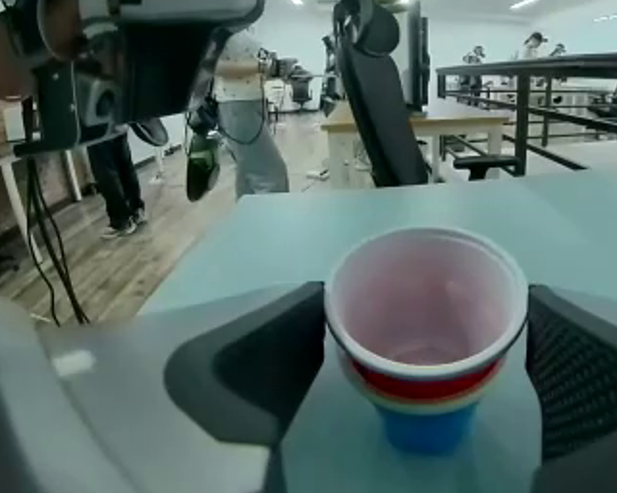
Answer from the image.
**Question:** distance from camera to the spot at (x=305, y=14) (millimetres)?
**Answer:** Roughly 4525 mm

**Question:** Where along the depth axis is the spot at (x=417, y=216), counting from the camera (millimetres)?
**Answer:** Roughly 373 mm

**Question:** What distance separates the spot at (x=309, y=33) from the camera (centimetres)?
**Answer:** Roughly 471.6 cm

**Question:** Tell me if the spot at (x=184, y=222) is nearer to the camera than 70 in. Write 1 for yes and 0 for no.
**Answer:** 0

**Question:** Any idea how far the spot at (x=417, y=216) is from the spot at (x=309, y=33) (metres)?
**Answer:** Roughly 5.836 m

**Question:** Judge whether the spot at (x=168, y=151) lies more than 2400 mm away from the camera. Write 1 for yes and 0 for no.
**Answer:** 1

